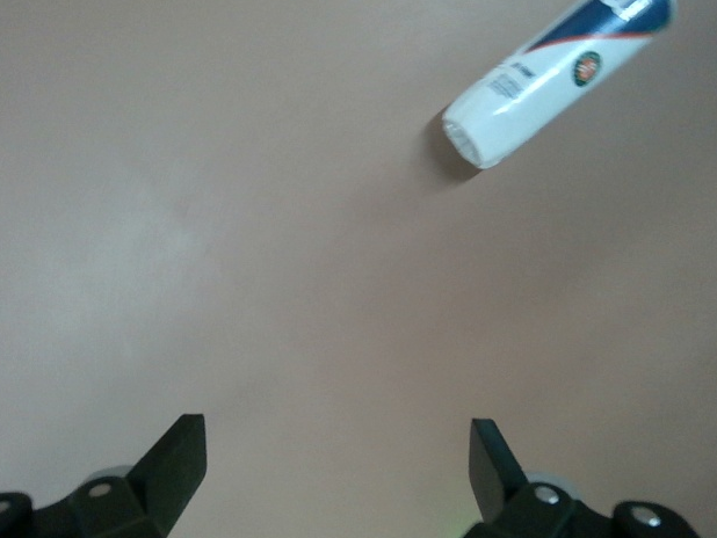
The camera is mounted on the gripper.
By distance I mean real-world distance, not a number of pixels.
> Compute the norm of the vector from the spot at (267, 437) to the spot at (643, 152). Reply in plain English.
Between the spot at (267, 437) and the spot at (643, 152), the distance is 53.9 cm.
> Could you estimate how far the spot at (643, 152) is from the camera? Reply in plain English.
In this image, the depth of the spot at (643, 152) is roughly 49.3 cm.
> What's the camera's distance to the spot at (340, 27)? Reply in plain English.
The depth at the spot at (340, 27) is 43.3 cm.
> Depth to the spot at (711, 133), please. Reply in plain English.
The distance from the camera to the spot at (711, 133) is 49.6 cm.
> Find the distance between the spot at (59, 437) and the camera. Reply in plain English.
From where the picture was taken, the spot at (59, 437) is about 50.3 cm away.
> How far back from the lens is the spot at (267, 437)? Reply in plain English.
Looking through the camera, the spot at (267, 437) is about 52.9 cm away.
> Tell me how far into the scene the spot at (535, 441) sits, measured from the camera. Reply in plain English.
From where the picture was taken, the spot at (535, 441) is about 56.6 cm away.
